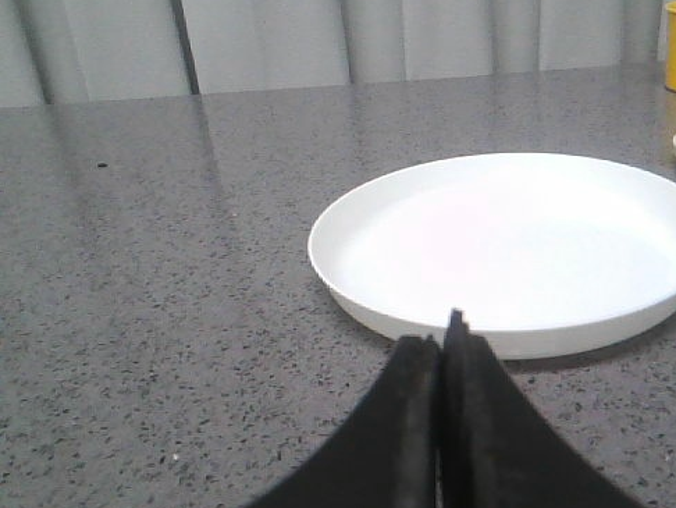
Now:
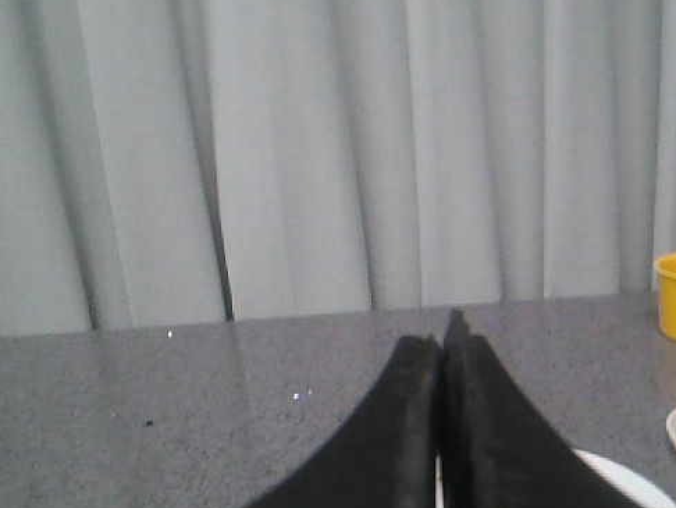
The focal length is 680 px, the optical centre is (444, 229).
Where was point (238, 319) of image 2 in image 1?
[204, 93]
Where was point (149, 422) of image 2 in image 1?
[103, 167]
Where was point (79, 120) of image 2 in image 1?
out of view
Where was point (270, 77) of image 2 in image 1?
out of view
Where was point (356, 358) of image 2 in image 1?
[332, 117]
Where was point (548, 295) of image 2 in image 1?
[544, 66]
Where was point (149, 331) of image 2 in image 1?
[106, 105]
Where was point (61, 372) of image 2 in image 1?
[11, 136]
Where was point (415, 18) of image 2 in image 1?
out of view
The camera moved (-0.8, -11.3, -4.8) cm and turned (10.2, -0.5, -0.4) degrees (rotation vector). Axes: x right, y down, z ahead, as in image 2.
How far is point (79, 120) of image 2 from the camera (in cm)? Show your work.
Match in image 1: out of view, so can't triangulate
Depth ≈ 71.6 cm
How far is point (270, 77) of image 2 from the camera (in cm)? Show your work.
Match in image 1: out of view, so can't triangulate
Depth ≈ 69.5 cm
